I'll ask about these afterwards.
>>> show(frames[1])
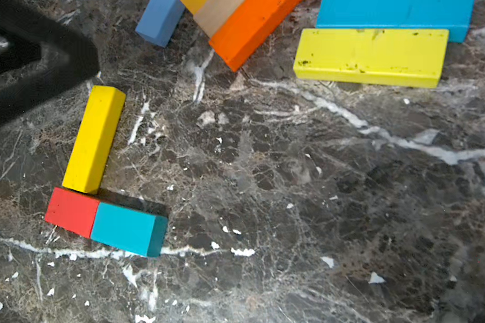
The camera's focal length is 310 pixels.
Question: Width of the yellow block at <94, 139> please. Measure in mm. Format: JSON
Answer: {"answer_mm": 33}

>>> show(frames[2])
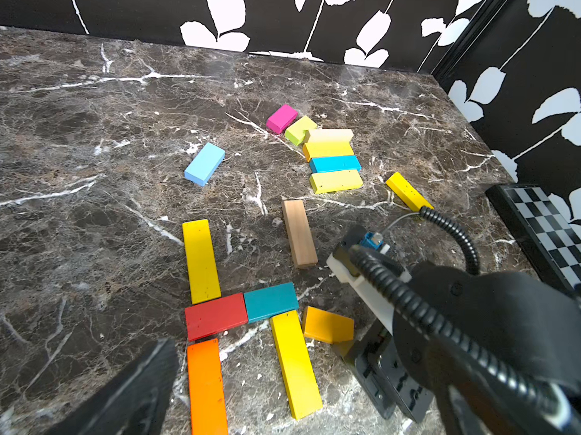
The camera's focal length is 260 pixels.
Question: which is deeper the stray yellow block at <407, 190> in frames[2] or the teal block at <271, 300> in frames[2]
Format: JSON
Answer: {"answer": "stray yellow block"}

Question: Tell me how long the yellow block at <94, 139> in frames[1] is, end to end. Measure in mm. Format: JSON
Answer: {"answer_mm": 90}

